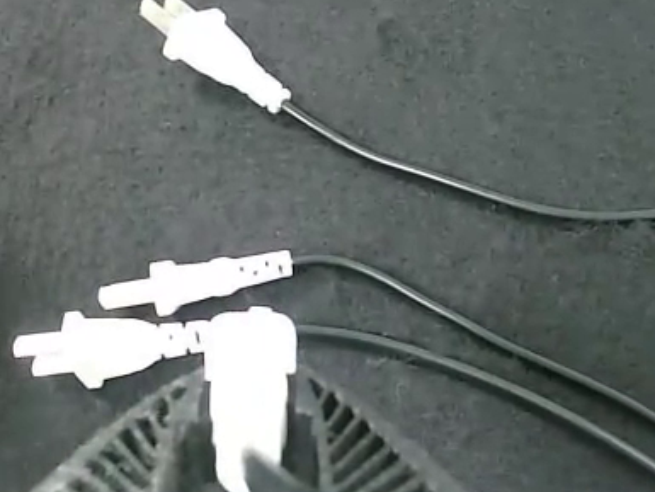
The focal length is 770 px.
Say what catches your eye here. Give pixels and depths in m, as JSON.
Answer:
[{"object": "white plug", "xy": [252, 378], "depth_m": 0.123}]

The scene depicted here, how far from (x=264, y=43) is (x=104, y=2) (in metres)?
0.060

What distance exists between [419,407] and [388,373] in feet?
0.039

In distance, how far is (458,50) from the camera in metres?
0.236

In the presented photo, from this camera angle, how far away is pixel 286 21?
0.249m

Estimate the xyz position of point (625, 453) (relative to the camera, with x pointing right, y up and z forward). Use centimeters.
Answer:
(7.1, -5.0, 18.7)

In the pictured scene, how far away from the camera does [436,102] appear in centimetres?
23.1

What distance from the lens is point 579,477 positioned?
7.47 inches

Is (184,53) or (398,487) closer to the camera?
(398,487)

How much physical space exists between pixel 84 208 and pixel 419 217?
102mm

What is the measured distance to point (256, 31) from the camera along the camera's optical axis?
0.817ft

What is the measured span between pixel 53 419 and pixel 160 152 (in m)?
0.086

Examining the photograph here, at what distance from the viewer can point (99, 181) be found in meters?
0.238

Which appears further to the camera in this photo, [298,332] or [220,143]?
[220,143]

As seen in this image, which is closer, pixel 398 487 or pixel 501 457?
pixel 398 487

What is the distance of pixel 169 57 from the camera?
24.1 cm

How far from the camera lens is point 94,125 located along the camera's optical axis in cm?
24.6

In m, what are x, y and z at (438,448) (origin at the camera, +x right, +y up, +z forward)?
(0.028, -0.052, 0.197)
